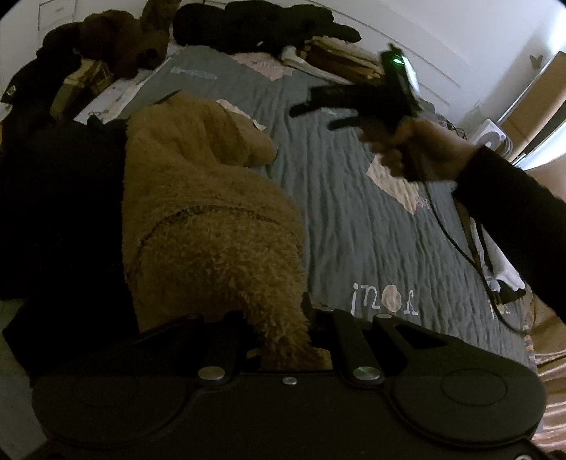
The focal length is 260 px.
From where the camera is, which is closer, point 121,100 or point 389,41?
point 121,100

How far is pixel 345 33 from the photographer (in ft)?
3.049

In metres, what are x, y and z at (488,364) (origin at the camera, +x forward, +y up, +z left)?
(0.051, -0.037, -0.055)

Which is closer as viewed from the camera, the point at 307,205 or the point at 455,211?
the point at 307,205

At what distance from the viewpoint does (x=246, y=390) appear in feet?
0.175

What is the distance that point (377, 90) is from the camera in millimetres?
261

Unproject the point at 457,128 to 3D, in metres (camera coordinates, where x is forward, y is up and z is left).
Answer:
(1.624, 0.809, -1.293)

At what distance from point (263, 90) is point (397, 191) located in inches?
21.54

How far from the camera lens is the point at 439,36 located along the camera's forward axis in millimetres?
1088

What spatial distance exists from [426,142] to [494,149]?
183.7 cm

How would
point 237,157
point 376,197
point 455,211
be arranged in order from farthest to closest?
point 455,211 → point 376,197 → point 237,157

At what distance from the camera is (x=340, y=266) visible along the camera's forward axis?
0.511 meters

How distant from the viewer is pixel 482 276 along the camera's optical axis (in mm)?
662

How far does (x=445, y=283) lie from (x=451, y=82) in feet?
4.983

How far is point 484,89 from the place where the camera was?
132.8 centimetres

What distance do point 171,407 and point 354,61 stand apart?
50.44 inches

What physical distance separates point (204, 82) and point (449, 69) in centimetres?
155.5

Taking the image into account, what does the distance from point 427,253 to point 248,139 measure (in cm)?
53.2

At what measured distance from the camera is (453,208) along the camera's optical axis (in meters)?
0.846

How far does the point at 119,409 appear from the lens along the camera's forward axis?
1.51 inches

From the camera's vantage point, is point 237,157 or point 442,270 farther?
point 442,270

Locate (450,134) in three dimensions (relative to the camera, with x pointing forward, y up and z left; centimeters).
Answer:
(25.8, 11.8, -19.3)

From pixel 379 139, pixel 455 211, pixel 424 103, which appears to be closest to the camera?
pixel 379 139
